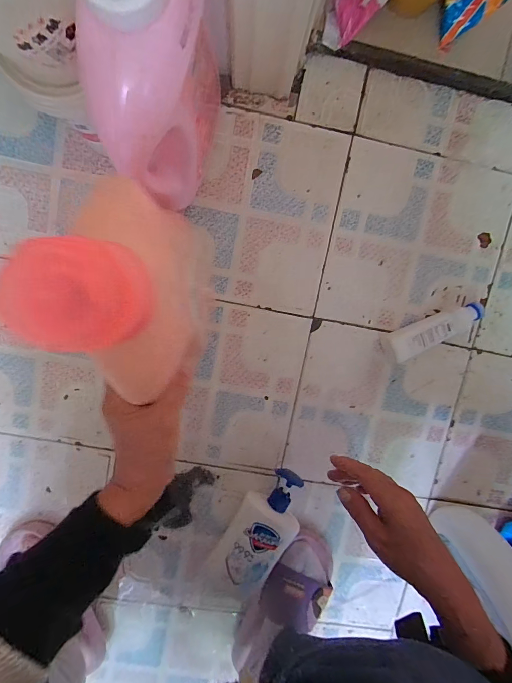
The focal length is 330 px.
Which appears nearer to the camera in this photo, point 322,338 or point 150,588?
point 322,338

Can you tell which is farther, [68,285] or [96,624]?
[96,624]

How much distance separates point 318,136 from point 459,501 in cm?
58.3

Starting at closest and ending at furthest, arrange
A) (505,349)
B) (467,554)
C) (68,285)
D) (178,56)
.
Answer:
(68,285) < (178,56) < (467,554) < (505,349)

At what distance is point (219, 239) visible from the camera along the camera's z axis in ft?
1.500

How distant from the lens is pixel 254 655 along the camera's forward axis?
1.527ft

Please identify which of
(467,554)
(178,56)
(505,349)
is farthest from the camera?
(505,349)

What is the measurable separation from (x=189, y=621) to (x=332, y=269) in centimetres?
60.1

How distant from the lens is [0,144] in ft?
1.393

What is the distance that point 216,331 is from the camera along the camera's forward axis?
0.477 meters

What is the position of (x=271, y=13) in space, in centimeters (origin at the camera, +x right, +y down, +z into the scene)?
(1.5, -31.4, 32.0)

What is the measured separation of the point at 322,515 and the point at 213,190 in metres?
0.506

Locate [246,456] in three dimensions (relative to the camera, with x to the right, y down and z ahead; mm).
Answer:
(-14, 172, 500)

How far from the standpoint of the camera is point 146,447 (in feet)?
0.894

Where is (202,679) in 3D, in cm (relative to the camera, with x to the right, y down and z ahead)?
(-9.1, 57.2, 56.6)

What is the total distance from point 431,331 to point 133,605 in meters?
0.627

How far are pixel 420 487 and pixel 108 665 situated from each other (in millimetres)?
591

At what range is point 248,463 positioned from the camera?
501 mm

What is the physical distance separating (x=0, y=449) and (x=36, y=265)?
1.553 ft

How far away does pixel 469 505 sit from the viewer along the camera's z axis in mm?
523

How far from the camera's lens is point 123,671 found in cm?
56.2

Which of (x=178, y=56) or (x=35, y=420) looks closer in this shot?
(x=178, y=56)

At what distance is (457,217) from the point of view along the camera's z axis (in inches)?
18.74
